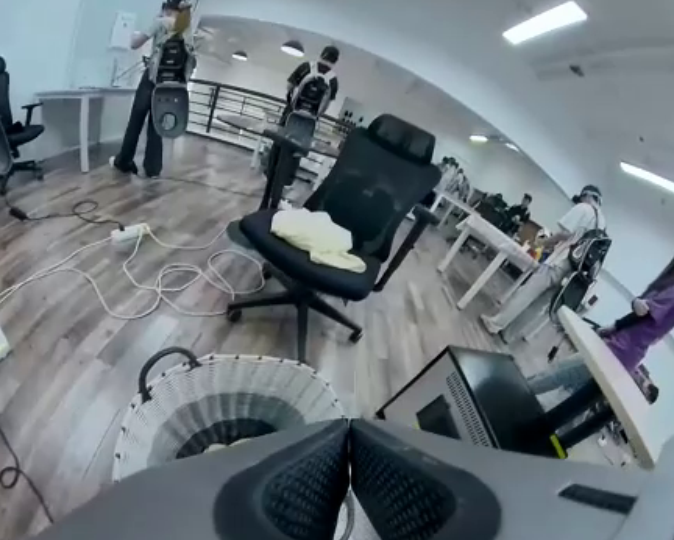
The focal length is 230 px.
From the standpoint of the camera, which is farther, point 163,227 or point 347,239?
point 163,227

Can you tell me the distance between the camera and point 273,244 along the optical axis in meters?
0.80

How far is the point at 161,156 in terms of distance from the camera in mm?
2148

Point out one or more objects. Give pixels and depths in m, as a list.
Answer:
- basket (183, 401): 0.424 m

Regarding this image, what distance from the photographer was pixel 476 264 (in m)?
4.38

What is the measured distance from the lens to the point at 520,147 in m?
4.02

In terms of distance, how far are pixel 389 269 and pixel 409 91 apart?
6285 mm

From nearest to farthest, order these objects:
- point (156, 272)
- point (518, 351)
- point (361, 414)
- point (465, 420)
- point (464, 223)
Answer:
point (465, 420) → point (361, 414) → point (156, 272) → point (518, 351) → point (464, 223)

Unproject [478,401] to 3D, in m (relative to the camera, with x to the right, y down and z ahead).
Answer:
(0.373, 0.338, 0.496)

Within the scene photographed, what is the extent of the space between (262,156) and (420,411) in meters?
4.08

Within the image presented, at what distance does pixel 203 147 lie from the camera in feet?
12.48

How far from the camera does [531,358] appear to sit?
2.04m

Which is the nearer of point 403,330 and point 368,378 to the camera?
point 368,378

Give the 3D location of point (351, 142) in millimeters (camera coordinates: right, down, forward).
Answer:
(80, -737, 1306)

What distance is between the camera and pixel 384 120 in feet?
4.09

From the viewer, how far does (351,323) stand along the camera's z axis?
4.105 feet

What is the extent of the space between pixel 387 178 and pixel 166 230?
1.51m

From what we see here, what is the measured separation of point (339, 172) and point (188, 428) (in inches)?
50.93
